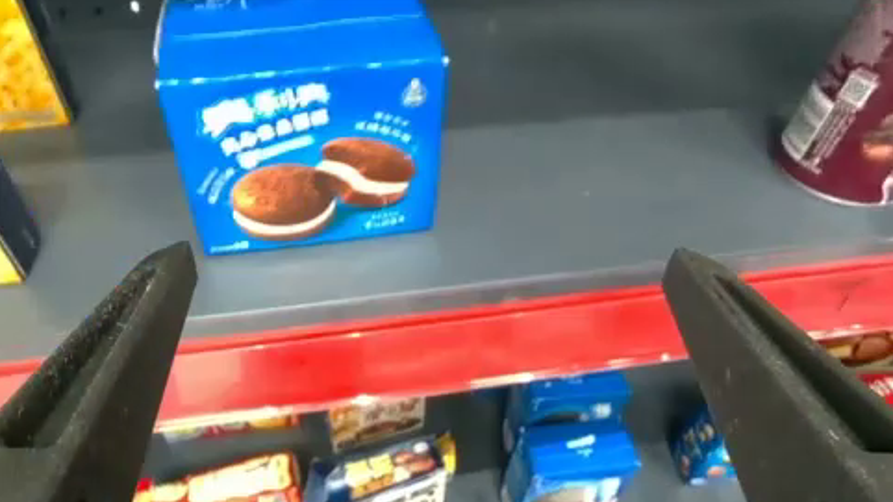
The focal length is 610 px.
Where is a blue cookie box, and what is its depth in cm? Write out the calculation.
Position in the image: (321, 60)
Edges: (166, 127), (442, 108)
Size in pixels = sqrt((442 - 166)^2 + (127 - 108)^2) = 277 px
Real size ≈ 10.8 cm
Depth = focal length * real size / size in pixels = 610 * 10.8 / 277 = 23.8 cm
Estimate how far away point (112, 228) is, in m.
0.300
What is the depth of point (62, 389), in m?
0.087
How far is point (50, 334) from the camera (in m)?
0.256
